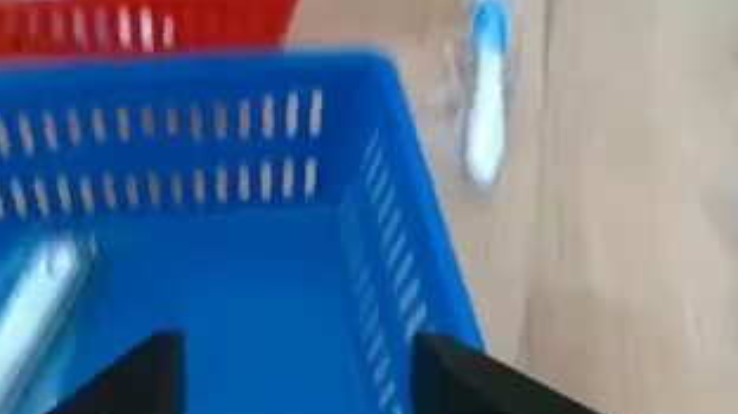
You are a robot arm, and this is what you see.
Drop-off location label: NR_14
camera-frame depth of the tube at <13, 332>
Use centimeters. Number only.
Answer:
19.6
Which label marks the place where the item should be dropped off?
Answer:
The item should be dropped off at NR_14.
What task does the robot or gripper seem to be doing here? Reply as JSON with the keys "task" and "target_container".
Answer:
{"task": "placing slim white items into a basket", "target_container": "blue basket"}
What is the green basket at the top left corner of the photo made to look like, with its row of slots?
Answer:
The basket at the top left is red, not green, and it looks like a plastic basket with slotted sides.
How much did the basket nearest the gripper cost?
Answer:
Can't tell from the photo.
